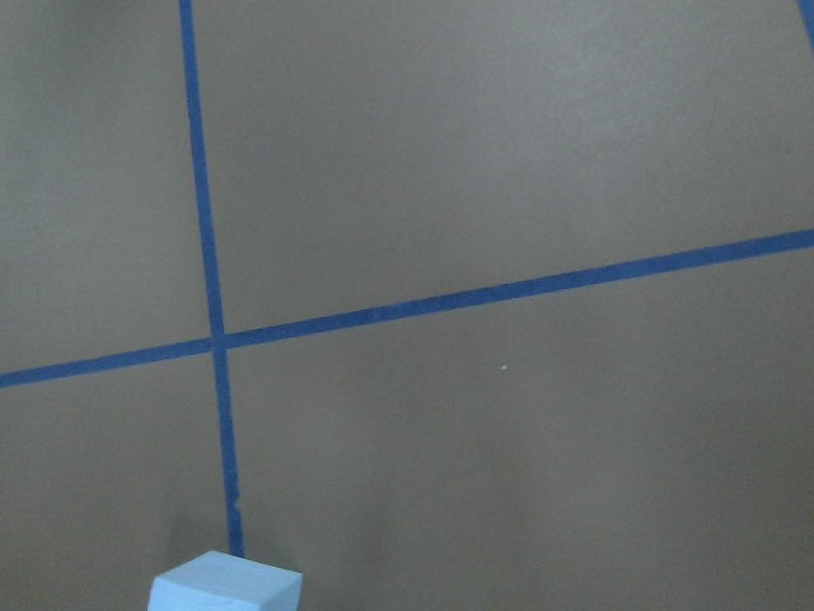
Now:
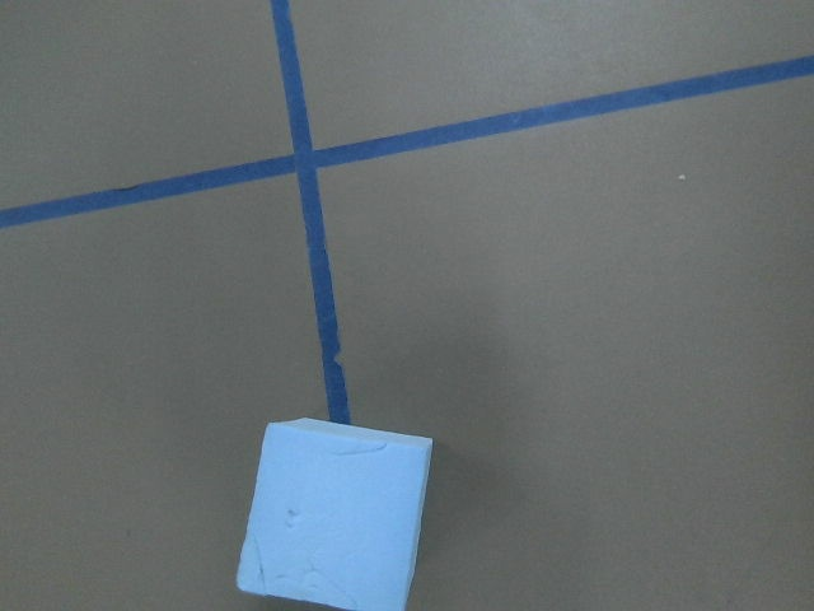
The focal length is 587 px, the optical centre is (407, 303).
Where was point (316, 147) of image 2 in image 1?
[227, 331]
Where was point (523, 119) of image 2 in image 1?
[382, 313]
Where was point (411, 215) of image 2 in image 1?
[295, 390]
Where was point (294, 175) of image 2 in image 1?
[210, 354]
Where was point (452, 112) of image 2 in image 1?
[329, 306]
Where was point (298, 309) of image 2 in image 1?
[210, 463]
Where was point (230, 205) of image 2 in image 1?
[165, 377]
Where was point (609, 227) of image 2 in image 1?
[445, 406]
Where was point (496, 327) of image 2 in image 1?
[354, 485]
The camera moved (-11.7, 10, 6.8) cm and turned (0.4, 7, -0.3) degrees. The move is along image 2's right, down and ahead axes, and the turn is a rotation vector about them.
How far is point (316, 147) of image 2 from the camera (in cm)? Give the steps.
Match in image 1: (227, 331)
Lens distortion: small
With the camera's turn undone = (227, 331) rotated by (-0.4, -7, 0.3) degrees = (145, 335)
Parallax in y = 335 − 147 = 188 px
Pixels from centre = 335 − 303 = 32 px
Depth = (focal length × move down − pixels from centre × move ahead) / parallax = (587 × 10 − 32 × 6.8) / 188 = (5870 − 217.6) / 188 = 5652.4 / 188 = 30.1 cm
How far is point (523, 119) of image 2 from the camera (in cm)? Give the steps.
Match in image 1: (382, 313)
Lens distortion: small
With the camera's turn undone = (382, 313) rotated by (-0.4, -7, 0.3) degrees = (309, 317)
Parallax in x = 309 − 523 = -214 px
Pixels from centre = 309 − 407 = -98 px
Depth = (focal length × move right − pixels from centre × move ahead) / parallax = (587 × (-11.7) − (-98) × 6.8) / (-214) = (-6867.9 − (-666.4)) / (-214) = -6201.5 / (-214) = 29.0 cm
